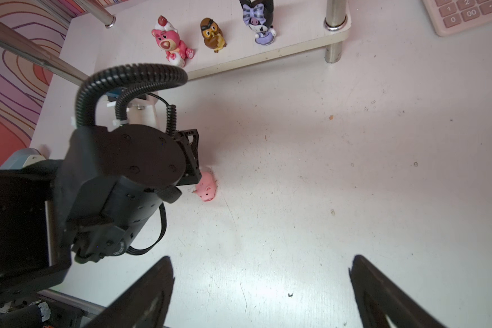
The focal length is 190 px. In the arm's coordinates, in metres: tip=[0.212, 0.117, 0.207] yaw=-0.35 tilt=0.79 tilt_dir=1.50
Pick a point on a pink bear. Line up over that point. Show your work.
Pink bear: at (170, 41)
Going straight down, the gripper lands at: (298, 236)
Error right in the picture: about -0.175 m
Error up in the picture: about 0.272 m
Picture right, in the arm's axes = (cos(yaw), sin(yaw)) = (cos(-0.35), sin(-0.35)) = (0.939, -0.343)
Picture up, in the arm's axes = (-sin(yaw), cos(yaw)) = (0.343, 0.939)
Move = error right * picture right + error up * picture up = -0.175 * (0.939, -0.343) + 0.272 * (0.343, 0.939) = (-0.071, 0.315) m
New position = tip + move = (0.212, 0.117) + (-0.071, 0.315) = (0.141, 0.432) m
Length of the move = sqrt((-0.071)^2 + 0.315^2) = 0.323 m
Lined up to begin with (within 0.02 m)? 0.323 >= 0.02, so no
